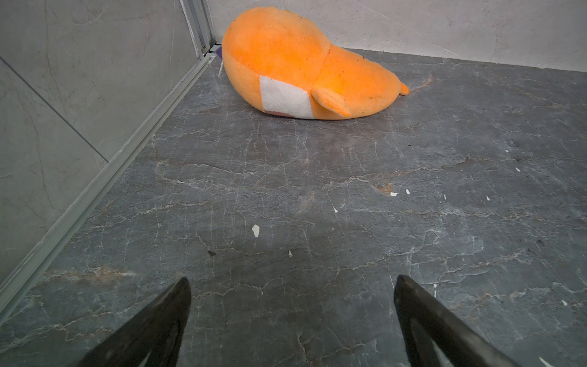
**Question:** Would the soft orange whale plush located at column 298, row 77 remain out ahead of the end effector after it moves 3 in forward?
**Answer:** Yes

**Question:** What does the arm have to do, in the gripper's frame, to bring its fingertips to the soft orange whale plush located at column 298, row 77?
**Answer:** 0.2 in right; 3.1 in up; 5.9 in forward

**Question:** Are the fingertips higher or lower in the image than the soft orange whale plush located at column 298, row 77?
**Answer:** Lower

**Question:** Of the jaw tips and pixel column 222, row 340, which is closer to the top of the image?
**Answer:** The jaw tips

